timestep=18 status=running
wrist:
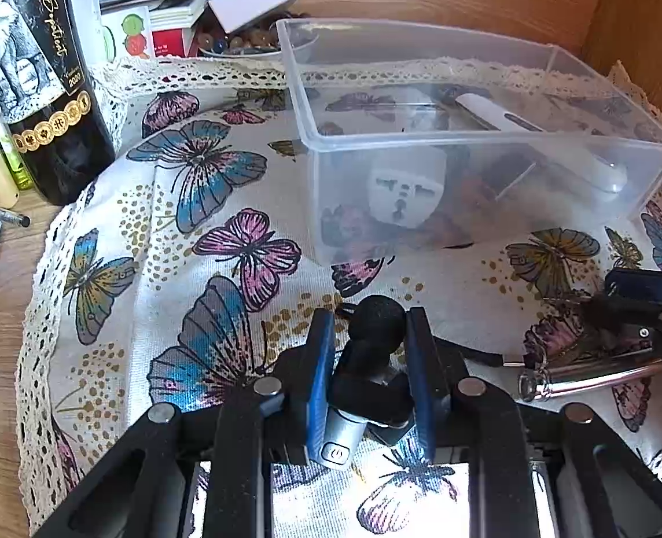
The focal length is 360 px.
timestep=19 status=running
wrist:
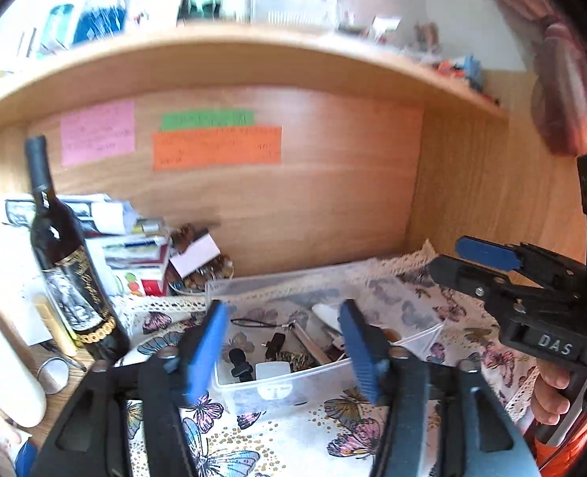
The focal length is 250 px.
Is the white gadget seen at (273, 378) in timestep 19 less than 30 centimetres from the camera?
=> yes
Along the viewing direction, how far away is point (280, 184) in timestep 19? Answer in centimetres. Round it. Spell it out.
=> forty-one centimetres
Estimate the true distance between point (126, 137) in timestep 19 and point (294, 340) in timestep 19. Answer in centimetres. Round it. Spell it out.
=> thirty-nine centimetres
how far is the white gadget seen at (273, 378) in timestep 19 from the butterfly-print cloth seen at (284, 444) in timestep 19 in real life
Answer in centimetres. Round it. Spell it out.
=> eight centimetres
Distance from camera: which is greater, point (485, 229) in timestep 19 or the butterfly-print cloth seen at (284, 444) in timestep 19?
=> point (485, 229) in timestep 19
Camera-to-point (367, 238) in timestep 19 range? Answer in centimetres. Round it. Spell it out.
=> fifty-two centimetres
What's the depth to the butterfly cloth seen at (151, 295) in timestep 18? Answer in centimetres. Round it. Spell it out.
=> fifteen centimetres
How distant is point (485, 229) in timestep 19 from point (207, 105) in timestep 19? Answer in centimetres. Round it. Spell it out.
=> fifty centimetres
